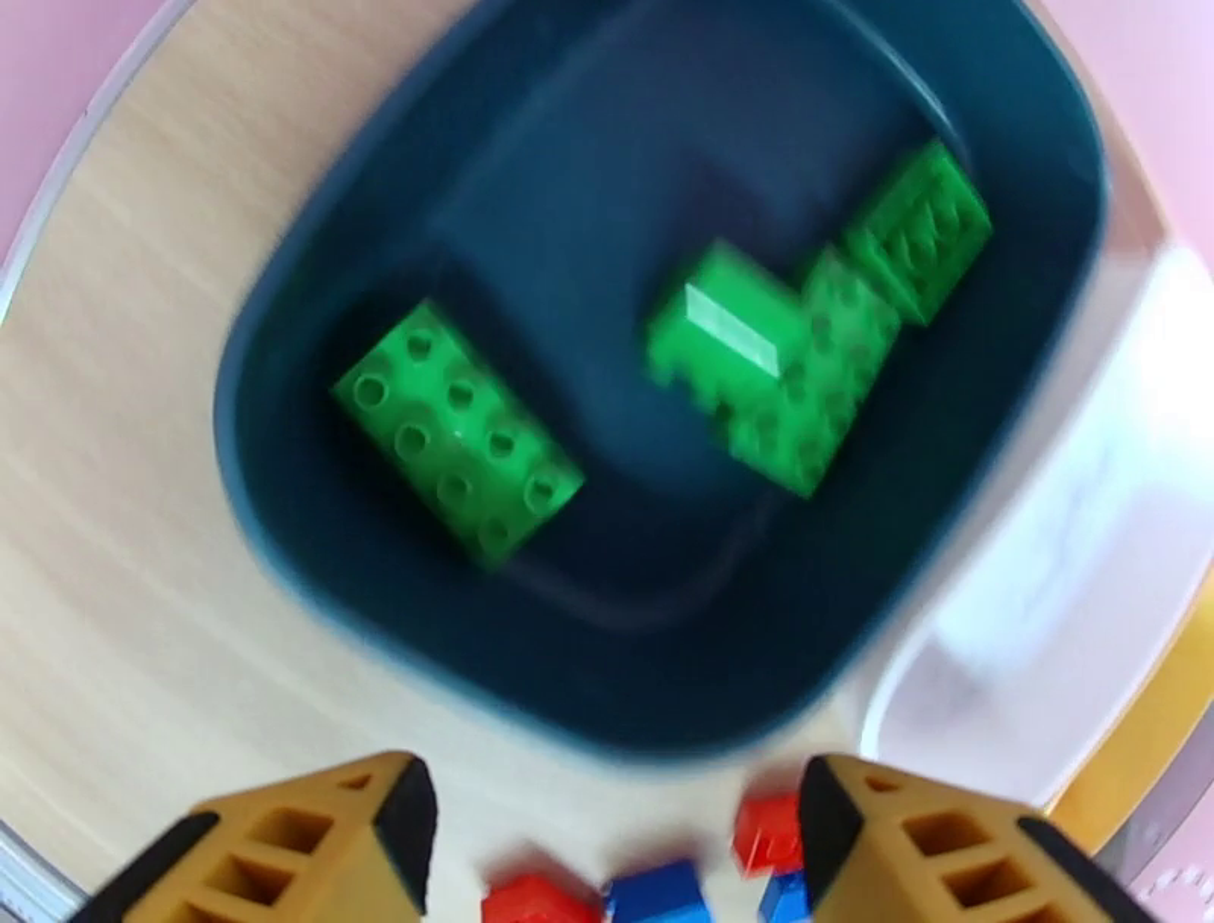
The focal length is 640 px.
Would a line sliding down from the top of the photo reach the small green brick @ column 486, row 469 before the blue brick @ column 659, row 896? yes
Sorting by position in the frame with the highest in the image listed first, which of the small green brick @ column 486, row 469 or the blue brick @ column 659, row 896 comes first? the small green brick
